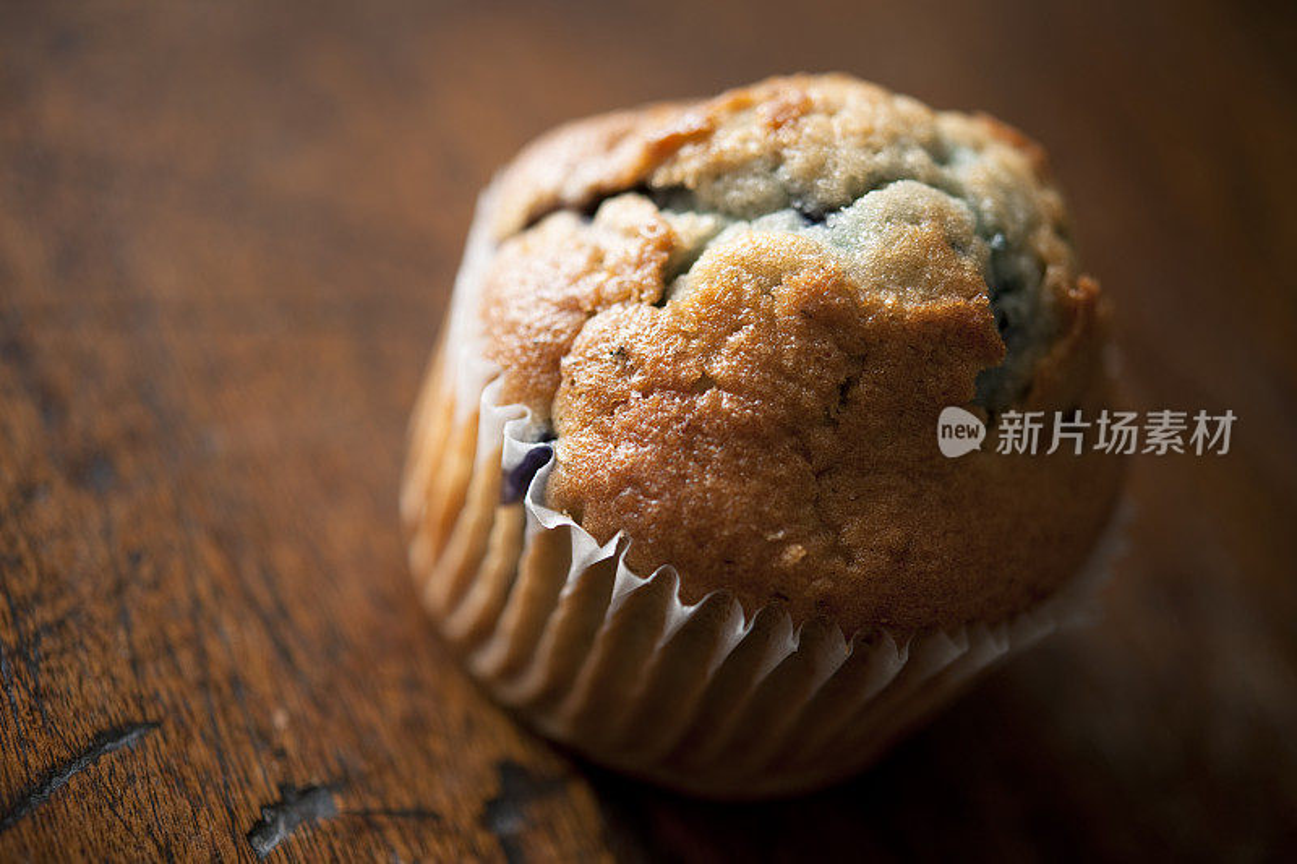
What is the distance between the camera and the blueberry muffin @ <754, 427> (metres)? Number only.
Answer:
0.151
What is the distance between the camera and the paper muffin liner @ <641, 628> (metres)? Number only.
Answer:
0.162
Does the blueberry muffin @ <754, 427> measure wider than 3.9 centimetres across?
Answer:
Yes
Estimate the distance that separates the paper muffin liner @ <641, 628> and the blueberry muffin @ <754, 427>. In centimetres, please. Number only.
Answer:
2.4
